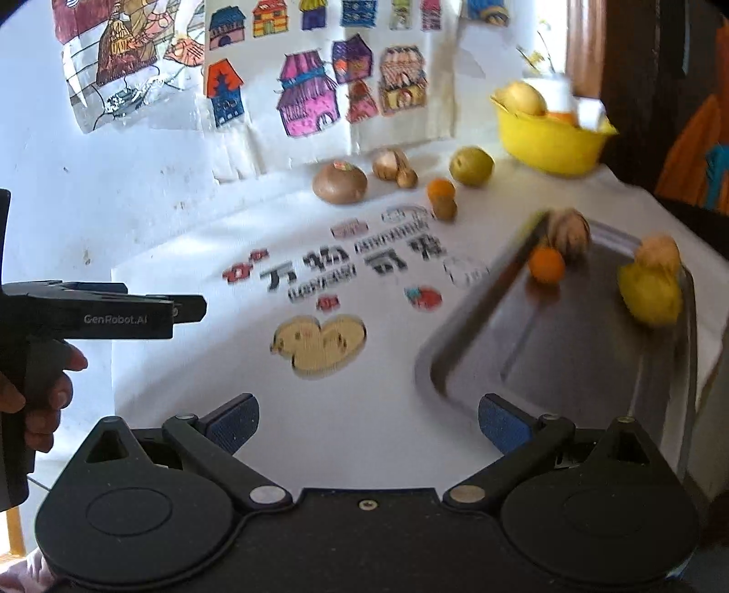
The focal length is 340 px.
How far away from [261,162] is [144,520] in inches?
15.69

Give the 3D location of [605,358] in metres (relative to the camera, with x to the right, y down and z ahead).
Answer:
(0.181, 0.033, 0.213)

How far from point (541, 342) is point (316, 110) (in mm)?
361

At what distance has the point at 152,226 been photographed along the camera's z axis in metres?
0.353

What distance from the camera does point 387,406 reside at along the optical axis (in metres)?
0.210

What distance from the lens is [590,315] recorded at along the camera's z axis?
0.802 feet

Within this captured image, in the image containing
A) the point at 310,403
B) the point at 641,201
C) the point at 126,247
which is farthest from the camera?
the point at 641,201

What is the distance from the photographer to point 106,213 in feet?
1.010

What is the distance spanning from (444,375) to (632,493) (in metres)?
0.176

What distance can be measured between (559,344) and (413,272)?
13.9 centimetres

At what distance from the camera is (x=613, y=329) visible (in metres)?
0.231

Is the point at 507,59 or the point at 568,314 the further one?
the point at 507,59

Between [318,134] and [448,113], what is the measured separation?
221 millimetres

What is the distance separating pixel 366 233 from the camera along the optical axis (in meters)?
0.345

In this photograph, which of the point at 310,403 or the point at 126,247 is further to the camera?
the point at 126,247

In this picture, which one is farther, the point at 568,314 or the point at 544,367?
the point at 568,314

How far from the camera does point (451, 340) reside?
0.229 metres

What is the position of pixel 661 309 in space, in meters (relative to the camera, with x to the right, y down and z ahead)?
(0.238, -0.004, 0.200)

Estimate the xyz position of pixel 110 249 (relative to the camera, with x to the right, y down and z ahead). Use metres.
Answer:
(-0.325, -0.083, 0.336)

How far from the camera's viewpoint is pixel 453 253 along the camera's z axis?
31.4 centimetres

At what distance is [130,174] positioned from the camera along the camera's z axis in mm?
300

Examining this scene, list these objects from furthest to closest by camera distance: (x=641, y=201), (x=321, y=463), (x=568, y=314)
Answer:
(x=641, y=201), (x=568, y=314), (x=321, y=463)

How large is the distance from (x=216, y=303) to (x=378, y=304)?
0.145 meters
